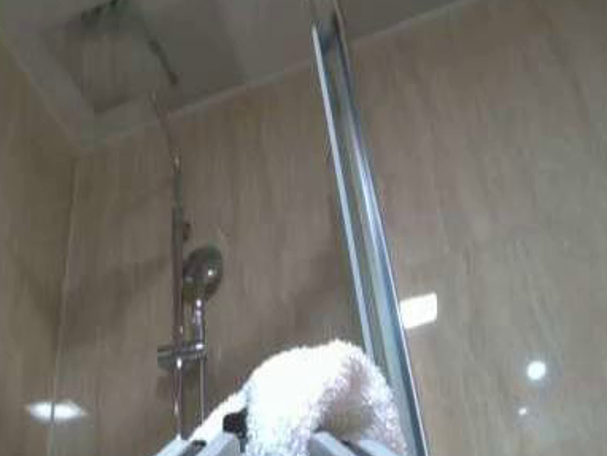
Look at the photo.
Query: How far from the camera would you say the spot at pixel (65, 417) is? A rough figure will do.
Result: 107cm
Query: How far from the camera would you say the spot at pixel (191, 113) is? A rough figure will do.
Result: 136cm
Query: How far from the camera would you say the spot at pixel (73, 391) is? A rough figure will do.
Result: 109cm
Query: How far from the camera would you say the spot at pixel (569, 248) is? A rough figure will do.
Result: 101cm
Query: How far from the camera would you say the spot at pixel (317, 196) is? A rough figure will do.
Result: 117cm
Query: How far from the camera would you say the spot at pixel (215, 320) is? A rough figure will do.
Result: 110cm
